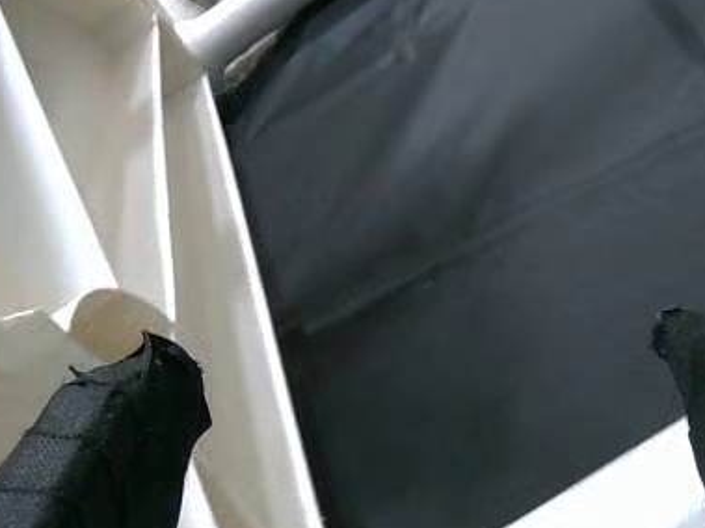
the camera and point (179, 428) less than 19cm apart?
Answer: Yes
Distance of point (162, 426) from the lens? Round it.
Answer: Roughly 9cm
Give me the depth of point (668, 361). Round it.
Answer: Roughly 10cm
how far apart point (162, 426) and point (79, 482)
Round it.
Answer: Roughly 2cm
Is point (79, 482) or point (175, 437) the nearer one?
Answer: Point (79, 482)
